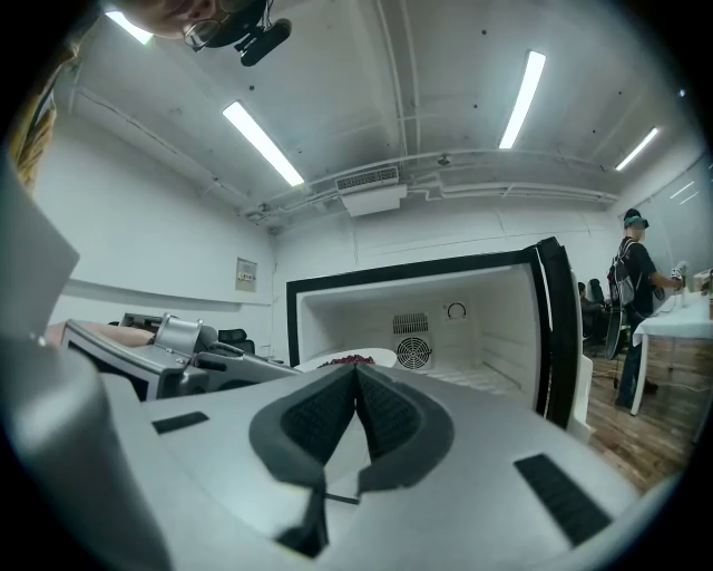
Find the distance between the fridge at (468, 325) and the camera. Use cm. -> 35.6
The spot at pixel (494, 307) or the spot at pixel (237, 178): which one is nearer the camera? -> spot at pixel (494, 307)
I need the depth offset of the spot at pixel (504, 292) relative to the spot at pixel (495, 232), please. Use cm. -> -196.8
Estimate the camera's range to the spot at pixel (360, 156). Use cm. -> 213.7
